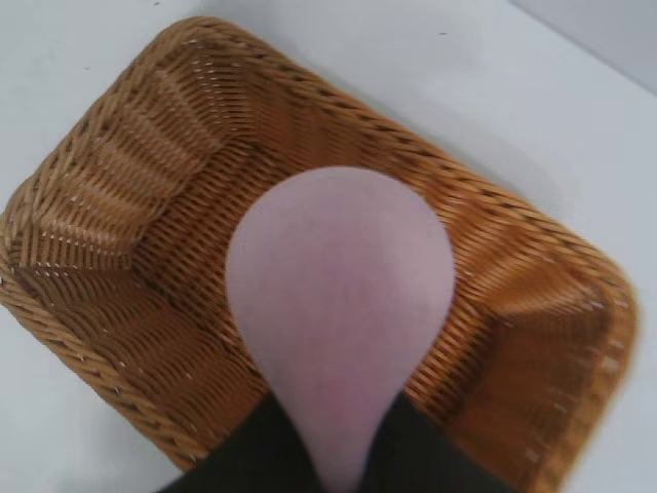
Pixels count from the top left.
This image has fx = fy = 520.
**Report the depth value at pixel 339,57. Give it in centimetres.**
About 36.5 cm

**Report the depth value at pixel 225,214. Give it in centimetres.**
About 33.3 cm

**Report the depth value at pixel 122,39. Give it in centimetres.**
About 37.0 cm

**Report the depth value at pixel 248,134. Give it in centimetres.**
About 34.3 cm

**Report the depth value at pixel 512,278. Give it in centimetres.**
About 28.7 cm

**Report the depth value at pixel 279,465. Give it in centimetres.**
About 6.9 cm

